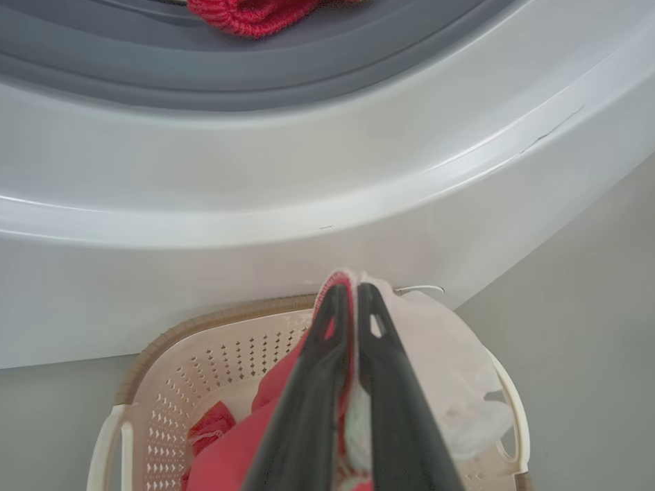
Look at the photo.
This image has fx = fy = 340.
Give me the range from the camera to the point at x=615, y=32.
I'd say 15.5 centimetres.

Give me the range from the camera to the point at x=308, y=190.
I'd say 22.4 centimetres.

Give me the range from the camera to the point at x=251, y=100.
I'd say 17.3 centimetres.

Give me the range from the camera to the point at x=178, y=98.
I'd say 16.6 centimetres.

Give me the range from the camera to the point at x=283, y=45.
I'd say 15.2 centimetres.

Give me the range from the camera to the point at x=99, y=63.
I'd say 14.6 centimetres.

